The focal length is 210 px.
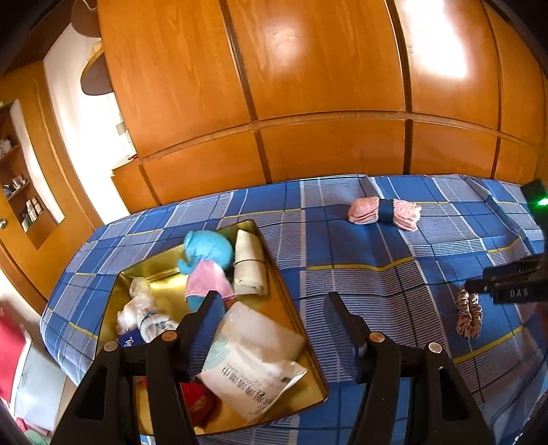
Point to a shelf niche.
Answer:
[24,192]

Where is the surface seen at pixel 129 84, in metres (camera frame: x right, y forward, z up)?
(-0.396, 0.359, 0.427)

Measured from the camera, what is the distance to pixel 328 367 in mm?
180

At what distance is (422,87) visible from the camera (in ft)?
1.000

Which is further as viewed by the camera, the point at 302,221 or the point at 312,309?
the point at 302,221

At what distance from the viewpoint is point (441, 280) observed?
0.215 metres

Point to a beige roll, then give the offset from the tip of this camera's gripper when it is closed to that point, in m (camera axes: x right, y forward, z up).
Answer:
(250,264), offset (-0.029, 0.143, 0.002)

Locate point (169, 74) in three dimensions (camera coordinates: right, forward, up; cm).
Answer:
(-25.5, 35.4, 40.8)

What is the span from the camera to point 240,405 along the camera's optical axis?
0.147m

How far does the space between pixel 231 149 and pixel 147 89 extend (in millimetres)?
307

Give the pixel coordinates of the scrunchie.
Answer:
(468, 317)

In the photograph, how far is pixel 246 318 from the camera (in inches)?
8.56

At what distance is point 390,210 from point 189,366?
1.102 feet

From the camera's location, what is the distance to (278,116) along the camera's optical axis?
427 millimetres

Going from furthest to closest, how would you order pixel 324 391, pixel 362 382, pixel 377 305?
pixel 377 305 → pixel 324 391 → pixel 362 382

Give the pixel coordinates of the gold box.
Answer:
[284, 298]

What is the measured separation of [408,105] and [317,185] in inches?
12.49

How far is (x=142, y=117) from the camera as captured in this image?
16.98 inches

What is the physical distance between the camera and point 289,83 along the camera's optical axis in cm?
37.1

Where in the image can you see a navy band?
[385,211]

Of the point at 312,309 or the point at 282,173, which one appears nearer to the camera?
the point at 312,309

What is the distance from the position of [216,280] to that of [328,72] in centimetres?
46.6

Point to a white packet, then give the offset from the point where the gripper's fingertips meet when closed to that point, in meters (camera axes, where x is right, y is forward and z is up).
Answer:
[253, 356], offset (-0.016, 0.031, -0.067)
